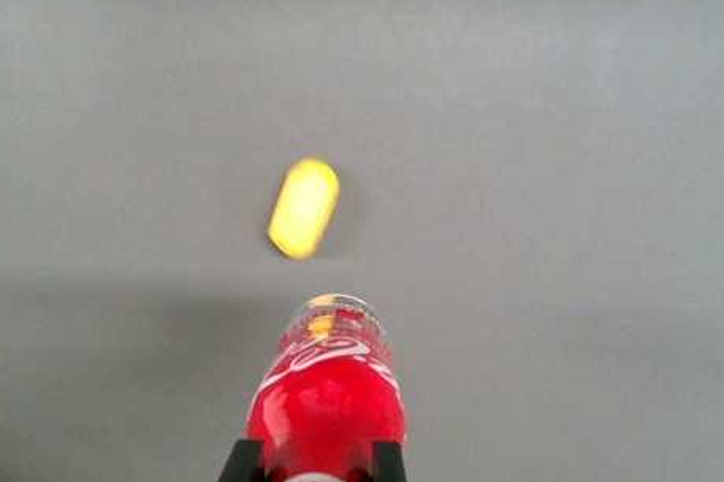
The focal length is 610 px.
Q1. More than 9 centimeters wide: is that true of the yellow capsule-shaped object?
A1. No

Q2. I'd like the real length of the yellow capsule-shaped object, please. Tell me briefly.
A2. Probably 8.0 centimeters.

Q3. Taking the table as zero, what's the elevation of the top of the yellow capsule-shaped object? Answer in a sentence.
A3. It reaches 4.3 centimeters.

